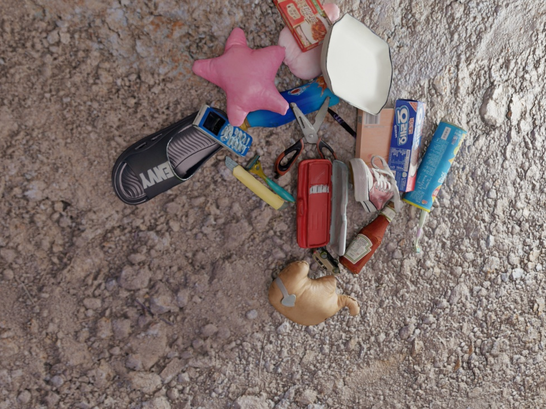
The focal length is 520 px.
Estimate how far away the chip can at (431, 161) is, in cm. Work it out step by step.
Edge pixels: (454, 124), (415, 206)
Actual span across the view ≈ 21.5 cm
Span in pixels = √((454 − 415)² + (206 − 124)²) = 91 px
Depth = focal length × actual span ÷ span in pixels = 520 × 21.5 ÷ 91 = 122.9 cm
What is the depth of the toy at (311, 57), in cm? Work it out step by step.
Edge pixels: (329, 2), (303, 80)
Actual span across the view ≈ 16.8 cm
Span in pixels = √((329 − 303)² + (80 − 2)²) = 82 px
Depth = focal length × actual span ÷ span in pixels = 520 × 16.8 ÷ 82 = 106.5 cm
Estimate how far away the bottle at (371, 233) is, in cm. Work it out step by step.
Edge pixels: (393, 204), (346, 268)
Actual span across the view ≈ 18.9 cm
Span in pixels = √((393 − 346)² + (268 − 204)²) = 79 px
Depth = focal length × actual span ÷ span in pixels = 520 × 18.9 ÷ 79 = 124.4 cm
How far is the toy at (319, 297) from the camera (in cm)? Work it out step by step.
Edge pixels: (278, 272), (357, 314)
Actual span across the view ≈ 20.6 cm
Span in pixels = √((357 − 278)² + (314 − 272)²) = 89 px
Depth = focal length × actual span ÷ span in pixels = 520 × 20.6 ÷ 89 = 120.4 cm
